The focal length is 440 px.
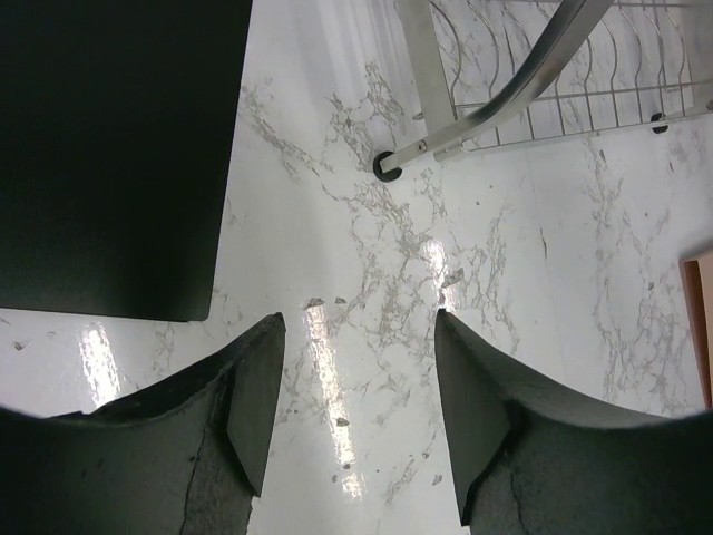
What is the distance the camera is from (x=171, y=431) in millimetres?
63

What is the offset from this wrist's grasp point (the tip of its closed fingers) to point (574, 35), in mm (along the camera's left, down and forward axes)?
(-93, -119, 37)

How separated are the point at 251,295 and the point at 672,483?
0.909 ft

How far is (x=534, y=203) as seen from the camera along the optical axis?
0.417m

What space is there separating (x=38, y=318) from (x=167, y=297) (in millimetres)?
68

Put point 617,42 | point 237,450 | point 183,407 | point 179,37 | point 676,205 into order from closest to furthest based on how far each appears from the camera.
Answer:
point 183,407 < point 237,450 < point 179,37 < point 617,42 < point 676,205

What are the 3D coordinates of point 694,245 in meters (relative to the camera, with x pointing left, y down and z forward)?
(-0.414, -0.029, 0.539)

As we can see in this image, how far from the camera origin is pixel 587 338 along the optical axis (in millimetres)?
445

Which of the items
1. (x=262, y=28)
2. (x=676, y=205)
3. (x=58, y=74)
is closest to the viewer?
(x=58, y=74)

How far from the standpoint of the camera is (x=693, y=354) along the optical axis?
531 millimetres

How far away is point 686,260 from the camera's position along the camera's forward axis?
525mm

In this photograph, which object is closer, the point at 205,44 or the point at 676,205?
the point at 205,44

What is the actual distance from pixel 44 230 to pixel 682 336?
64.0 cm

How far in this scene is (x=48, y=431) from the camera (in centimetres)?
4.2

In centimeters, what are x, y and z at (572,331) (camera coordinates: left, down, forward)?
(-21.0, 6.3, 43.5)

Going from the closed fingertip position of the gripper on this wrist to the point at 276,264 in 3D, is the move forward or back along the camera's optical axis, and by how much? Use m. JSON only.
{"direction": "forward", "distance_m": 0.155}

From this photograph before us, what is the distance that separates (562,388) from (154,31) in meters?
0.303

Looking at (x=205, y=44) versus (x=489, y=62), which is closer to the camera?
(x=205, y=44)

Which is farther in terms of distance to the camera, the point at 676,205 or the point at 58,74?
the point at 676,205

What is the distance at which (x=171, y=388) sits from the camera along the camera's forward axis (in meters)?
0.085

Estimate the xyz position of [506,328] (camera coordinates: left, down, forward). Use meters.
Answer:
(-0.131, 0.054, 0.397)

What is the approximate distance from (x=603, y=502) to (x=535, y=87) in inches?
7.99

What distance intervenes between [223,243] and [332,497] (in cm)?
20.0

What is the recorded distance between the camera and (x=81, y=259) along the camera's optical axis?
25.0cm

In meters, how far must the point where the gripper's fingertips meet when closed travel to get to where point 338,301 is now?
0.176

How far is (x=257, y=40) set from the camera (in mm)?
302

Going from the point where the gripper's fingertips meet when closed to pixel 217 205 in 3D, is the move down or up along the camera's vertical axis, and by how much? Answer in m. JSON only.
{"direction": "up", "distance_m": 0.060}
